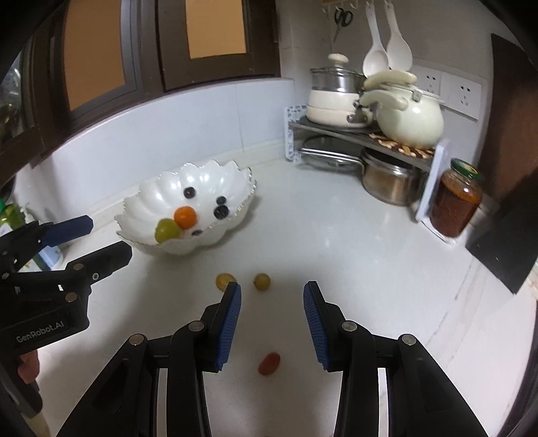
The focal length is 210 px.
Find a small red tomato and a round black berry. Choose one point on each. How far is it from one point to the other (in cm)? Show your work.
Small red tomato: at (185, 217), depth: about 35.2 cm
Round black berry: at (221, 211), depth: about 37.0 cm
Gap in the image plane: about 6.5 cm
Depth gap = 37.0 - 35.2 = 1.8 cm
Total distance = sqrt(gap in the image plane^2 + depth gap^2) = sqrt(6.5^2 + 1.8^2) = 6.7 cm
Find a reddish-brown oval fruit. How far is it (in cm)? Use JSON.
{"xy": [269, 363], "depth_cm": 18.5}
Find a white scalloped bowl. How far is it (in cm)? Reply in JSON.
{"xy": [159, 196], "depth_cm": 42.8}
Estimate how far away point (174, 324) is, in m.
0.232
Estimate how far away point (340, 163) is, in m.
0.570
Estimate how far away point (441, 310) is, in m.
0.207
